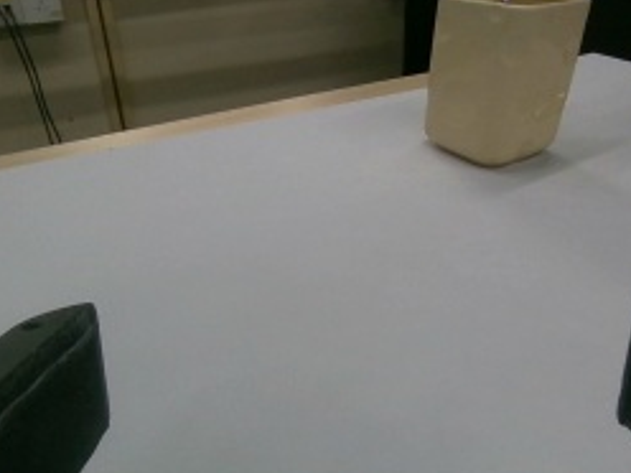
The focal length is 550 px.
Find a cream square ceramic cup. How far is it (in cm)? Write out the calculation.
Pixel: (507, 44)
Edges: (430, 64), (568, 84)
Span in the image = √((568 − 430)² + (84 − 64)²) = 139 px
Physical span ≈ 9.5 cm
Distance from the camera = focal length × physical span ÷ span in the image = 550 × 9.5 ÷ 139 = 37.6 cm
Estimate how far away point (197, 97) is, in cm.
154.8
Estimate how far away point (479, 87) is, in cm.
36.8
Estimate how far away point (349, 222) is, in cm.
33.2
